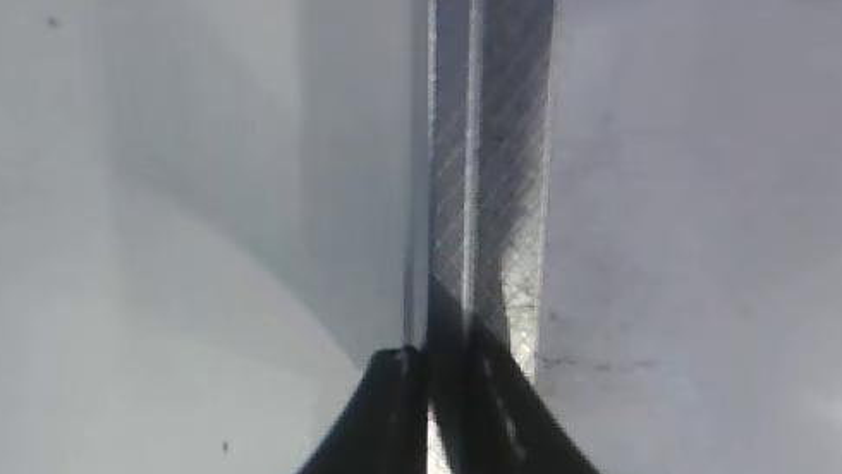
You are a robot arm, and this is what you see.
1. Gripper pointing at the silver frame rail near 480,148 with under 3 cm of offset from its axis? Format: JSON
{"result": false}
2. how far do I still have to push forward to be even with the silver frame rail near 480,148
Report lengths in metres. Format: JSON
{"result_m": 0.009}
